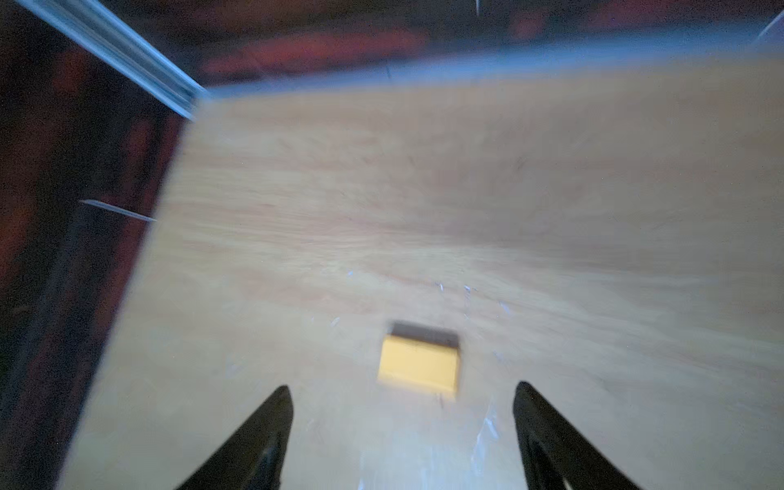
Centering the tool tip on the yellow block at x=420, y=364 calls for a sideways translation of two centimetres right.
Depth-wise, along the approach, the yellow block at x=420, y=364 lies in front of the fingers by nine centimetres.
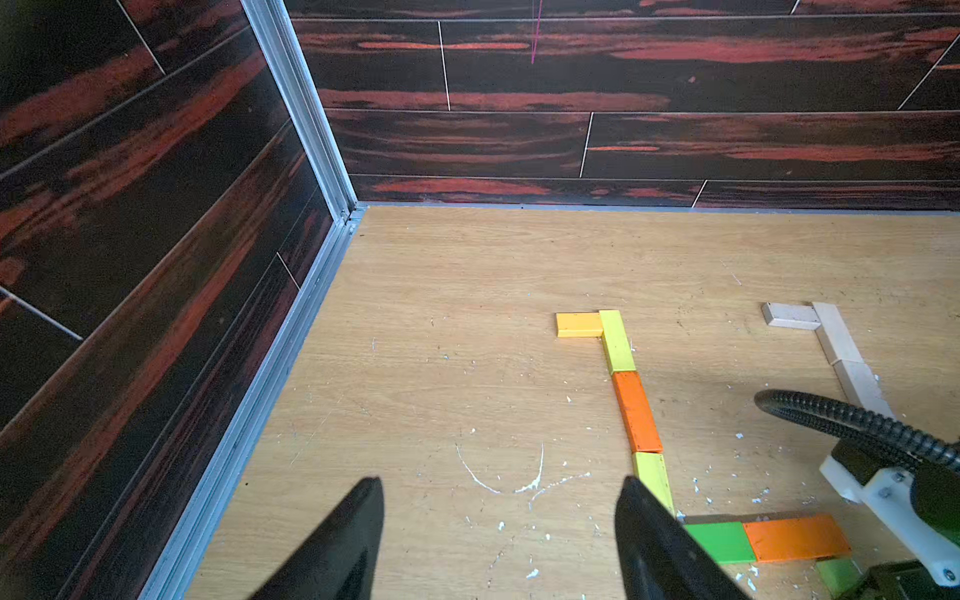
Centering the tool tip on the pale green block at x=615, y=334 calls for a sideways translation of sixteen centimetres right.
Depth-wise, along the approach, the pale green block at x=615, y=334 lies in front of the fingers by thirty-one centimetres.
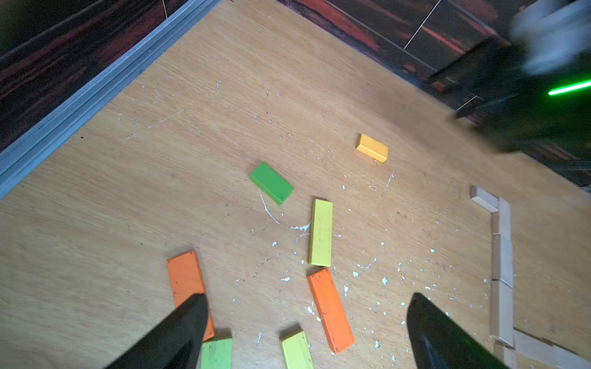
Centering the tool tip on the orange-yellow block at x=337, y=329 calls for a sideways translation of four centimetres right.
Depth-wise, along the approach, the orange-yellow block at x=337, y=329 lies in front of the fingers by nine centimetres.
